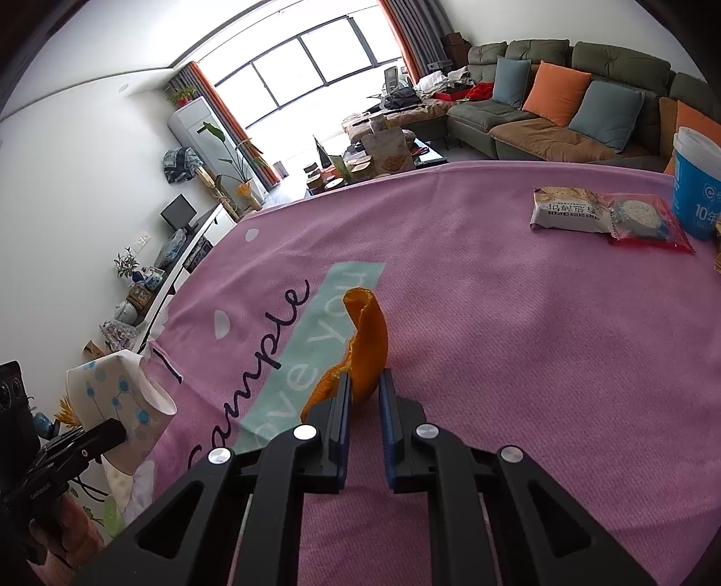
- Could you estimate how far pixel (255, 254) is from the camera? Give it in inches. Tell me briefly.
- Maybe 11.7 in.
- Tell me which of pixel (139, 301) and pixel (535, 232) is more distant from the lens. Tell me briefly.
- Probably pixel (139, 301).
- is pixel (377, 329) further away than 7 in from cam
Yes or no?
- no
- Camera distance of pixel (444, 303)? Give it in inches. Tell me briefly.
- It's about 5.8 in away.
